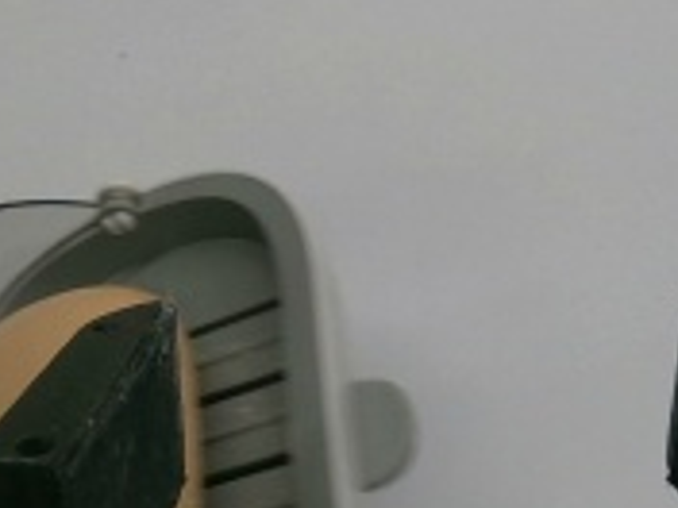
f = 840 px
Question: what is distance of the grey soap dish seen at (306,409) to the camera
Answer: 6.0 inches

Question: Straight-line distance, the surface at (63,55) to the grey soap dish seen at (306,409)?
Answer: 7.2 inches

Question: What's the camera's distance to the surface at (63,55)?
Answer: 11.2 inches

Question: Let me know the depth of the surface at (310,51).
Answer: 11.4 inches

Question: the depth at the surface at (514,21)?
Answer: 12.0 inches

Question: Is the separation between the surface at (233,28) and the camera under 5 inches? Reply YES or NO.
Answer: NO

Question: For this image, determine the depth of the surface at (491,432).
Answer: 7.8 inches

